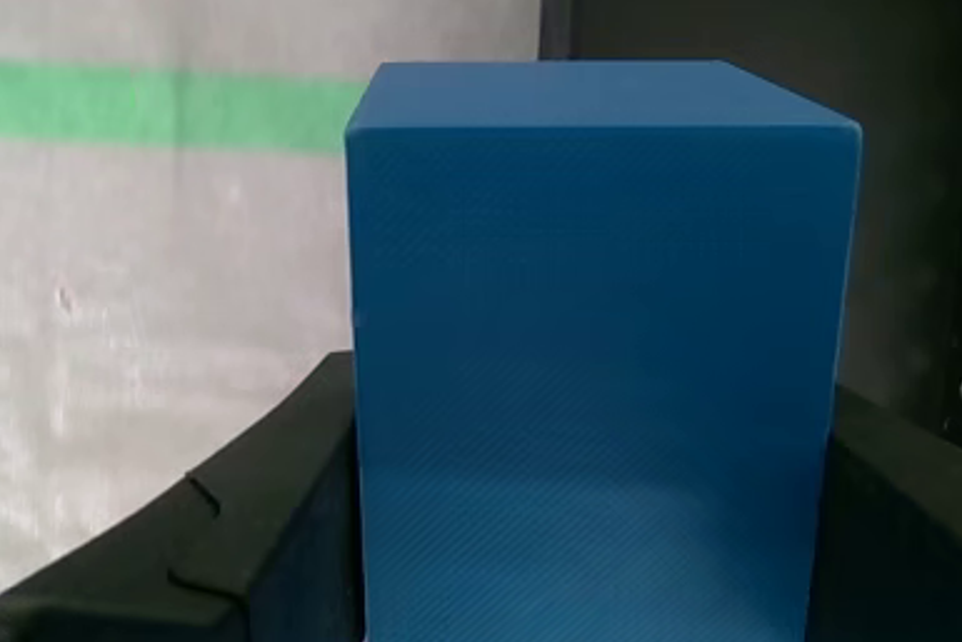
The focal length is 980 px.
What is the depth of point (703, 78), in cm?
10.2
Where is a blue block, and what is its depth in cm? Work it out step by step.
Position in the image: (603, 251)
Opposite edges: (361, 444), (823, 444)
Apparent size = 823 − 361 = 462 px
Real size ≈ 3.9 cm
Distance from the camera = focal length × real size ÷ apparent size = 980 × 3.9 ÷ 462 = 8.3 cm
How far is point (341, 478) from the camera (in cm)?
7.9
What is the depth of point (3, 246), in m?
0.242
